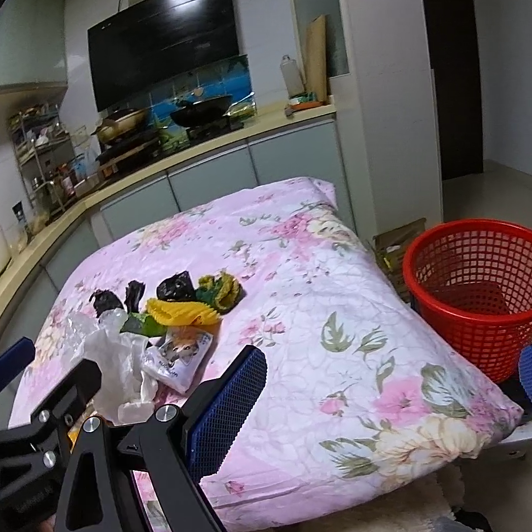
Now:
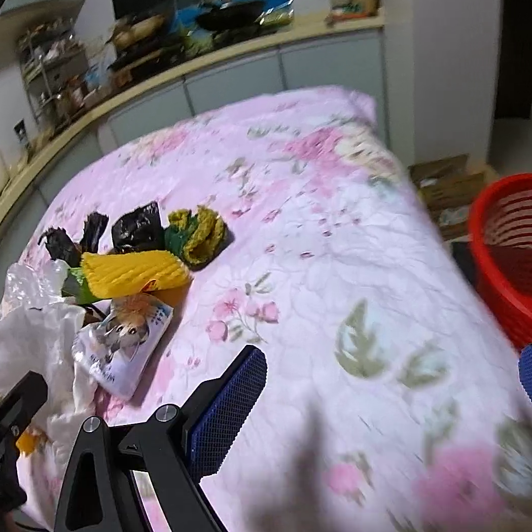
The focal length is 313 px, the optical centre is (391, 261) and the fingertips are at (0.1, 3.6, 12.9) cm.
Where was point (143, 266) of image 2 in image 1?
[191, 308]
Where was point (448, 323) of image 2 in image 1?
[386, 318]
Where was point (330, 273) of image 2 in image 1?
[313, 301]
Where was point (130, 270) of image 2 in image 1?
[183, 309]
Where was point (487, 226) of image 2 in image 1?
[419, 269]
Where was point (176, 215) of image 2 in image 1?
[204, 279]
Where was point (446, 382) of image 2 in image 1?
[387, 348]
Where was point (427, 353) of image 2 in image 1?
[374, 333]
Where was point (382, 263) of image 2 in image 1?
[344, 293]
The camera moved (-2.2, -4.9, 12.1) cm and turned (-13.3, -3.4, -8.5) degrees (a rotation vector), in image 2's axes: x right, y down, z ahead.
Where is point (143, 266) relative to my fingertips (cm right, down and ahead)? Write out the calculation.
In image 1: (191, 308)
Lens distortion: too large to triangulate
Depth ≈ 15.9 cm
Right of the camera ≈ -16.4 cm
Down from the camera ≈ 0.3 cm
Offset = (right, down, depth) - fingertips = (-16.4, 0.3, 15.9) - (0.1, 3.6, 12.9) = (-16.5, -3.3, 3.0) cm
Between the fingers? no
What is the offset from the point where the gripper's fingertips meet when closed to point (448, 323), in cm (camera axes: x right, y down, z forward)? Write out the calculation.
In image 1: (386, 318)
Lens distortion: small
With the camera's turn undone = (386, 318) rotated by (13.3, 3.4, 8.5) degrees = (402, 245)
Parallax in y = 245 - 323 = -78 px
Pixels from centre = 245 - 261 = -16 px
Depth = (focal length * move down - pixels from centre * move ahead) / parallax = (313 * (-4.9) - (-16) * 12.1) / (-78) = (-1533.7 - (-193.6)) / (-78) = -1340.1 / (-78) = 17.2 cm
Right of the camera = (x - centre x) * depth / focal length = (448 - 391) * 17.2 / 313 = 3.1 cm
Down from the camera = (y - centre y) * depth / focal length = (323 - 261) * 17.2 / 313 = 3.4 cm
Offset = (right, down, depth) - fingertips = (3.1, 3.4, 17.2) - (0.1, 3.6, 12.9) = (3.0, -0.2, 4.3) cm
Between the fingers? no
